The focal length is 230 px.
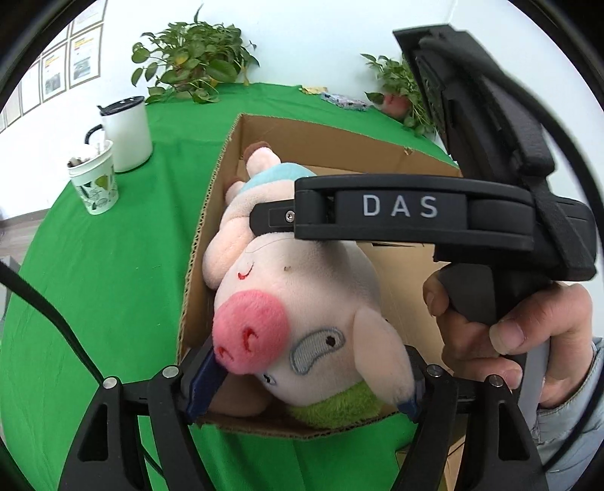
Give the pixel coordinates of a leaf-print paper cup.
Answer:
(96, 181)

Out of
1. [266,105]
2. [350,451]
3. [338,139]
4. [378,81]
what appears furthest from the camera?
[378,81]

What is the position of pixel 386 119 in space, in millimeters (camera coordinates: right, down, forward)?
(364, -614, 818)

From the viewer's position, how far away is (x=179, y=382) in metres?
0.070

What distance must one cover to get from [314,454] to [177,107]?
0.769 m

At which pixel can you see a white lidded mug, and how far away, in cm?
[127,132], 22.4 cm

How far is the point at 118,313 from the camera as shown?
154 millimetres

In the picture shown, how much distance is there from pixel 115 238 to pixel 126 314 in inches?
3.90

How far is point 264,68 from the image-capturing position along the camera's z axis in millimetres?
767

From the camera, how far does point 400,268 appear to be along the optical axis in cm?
25.4

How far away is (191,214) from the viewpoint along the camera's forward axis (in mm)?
242

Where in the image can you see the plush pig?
(302, 302)

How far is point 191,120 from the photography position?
1.367 ft

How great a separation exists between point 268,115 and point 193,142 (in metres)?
0.246

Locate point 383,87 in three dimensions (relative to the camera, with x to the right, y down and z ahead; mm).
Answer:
(376, -805, 795)

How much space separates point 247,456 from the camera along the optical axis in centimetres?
11.6

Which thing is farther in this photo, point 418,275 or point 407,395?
point 418,275

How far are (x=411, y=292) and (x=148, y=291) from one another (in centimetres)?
26.7

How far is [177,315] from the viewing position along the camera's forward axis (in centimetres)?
17.1

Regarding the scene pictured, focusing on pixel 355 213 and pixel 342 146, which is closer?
pixel 355 213
